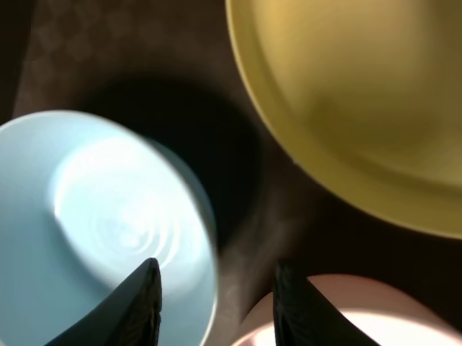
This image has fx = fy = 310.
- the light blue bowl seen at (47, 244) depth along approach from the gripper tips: 67 mm
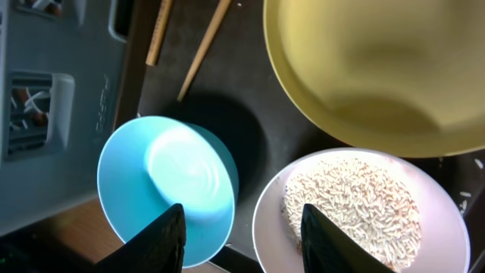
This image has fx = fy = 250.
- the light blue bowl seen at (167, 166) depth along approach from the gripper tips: 126 mm
